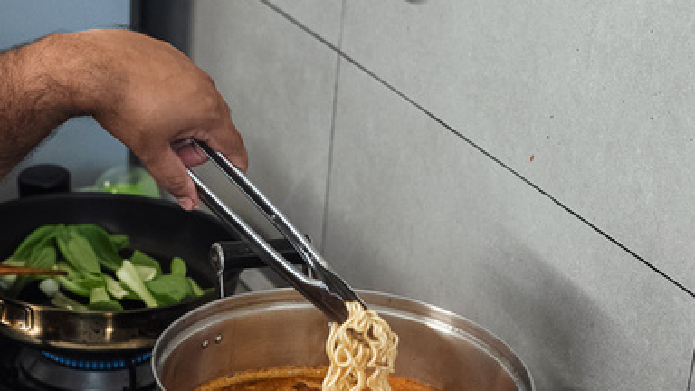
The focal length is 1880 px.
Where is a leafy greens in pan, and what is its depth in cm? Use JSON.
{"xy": [96, 270], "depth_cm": 163.0}
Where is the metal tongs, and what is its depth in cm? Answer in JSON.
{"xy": [312, 259], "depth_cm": 135.7}
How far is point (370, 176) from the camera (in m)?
1.656
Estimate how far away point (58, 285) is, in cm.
162.0
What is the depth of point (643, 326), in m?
1.313
